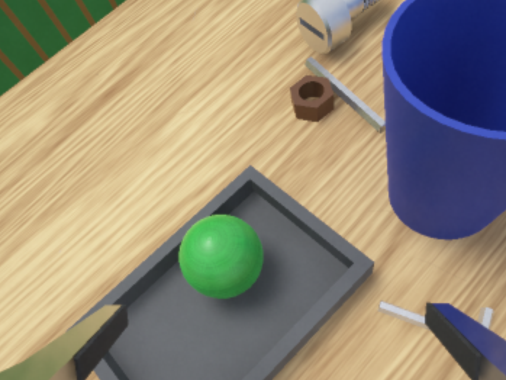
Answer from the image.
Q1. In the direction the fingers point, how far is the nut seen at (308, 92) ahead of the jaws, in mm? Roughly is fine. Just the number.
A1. 168

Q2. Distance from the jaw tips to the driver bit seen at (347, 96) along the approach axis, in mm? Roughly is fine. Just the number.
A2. 158

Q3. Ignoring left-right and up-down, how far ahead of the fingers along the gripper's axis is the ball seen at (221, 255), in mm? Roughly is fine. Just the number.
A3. 59

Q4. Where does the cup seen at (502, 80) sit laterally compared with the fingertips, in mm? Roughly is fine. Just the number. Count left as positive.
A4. -106

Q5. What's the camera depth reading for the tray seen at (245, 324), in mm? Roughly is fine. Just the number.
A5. 210

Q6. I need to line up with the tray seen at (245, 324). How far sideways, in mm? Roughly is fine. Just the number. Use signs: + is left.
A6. 15

